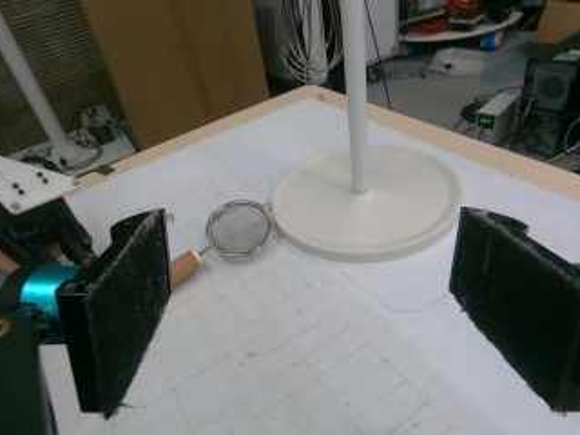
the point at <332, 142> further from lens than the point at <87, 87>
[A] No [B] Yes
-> [A] No
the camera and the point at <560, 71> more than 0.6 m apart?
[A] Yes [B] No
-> [A] Yes
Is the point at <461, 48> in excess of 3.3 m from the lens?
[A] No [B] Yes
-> [A] No
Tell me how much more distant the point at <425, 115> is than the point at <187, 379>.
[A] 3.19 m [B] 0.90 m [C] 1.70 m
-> [C] 1.70 m
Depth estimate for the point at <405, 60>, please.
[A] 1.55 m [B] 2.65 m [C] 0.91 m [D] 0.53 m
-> [B] 2.65 m
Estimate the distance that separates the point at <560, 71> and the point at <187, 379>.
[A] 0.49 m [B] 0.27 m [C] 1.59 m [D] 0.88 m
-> [C] 1.59 m
